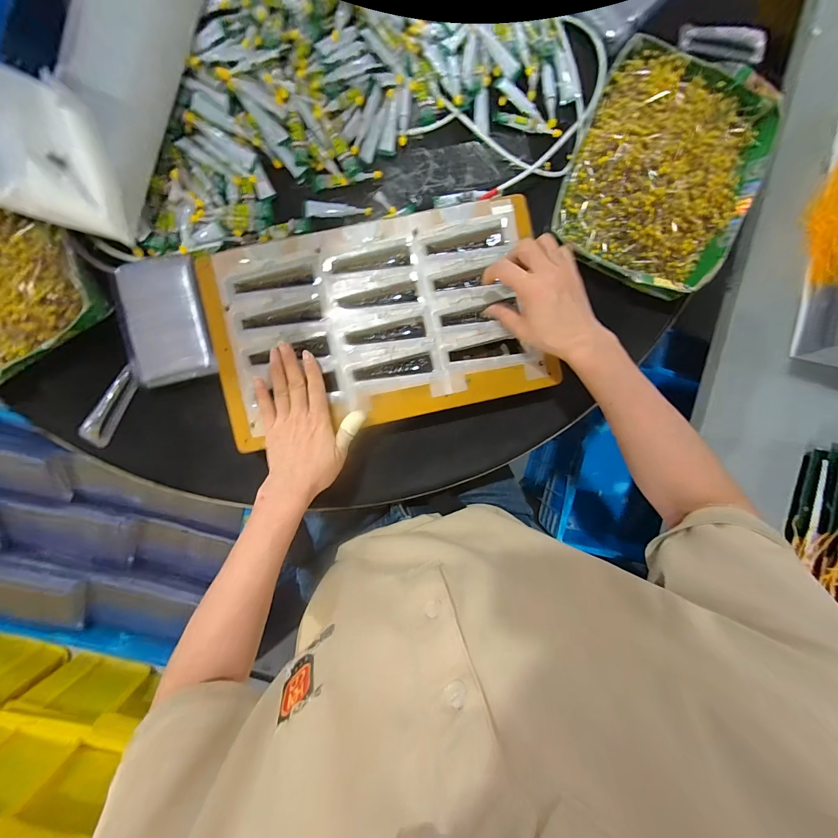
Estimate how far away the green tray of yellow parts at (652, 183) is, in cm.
43.2
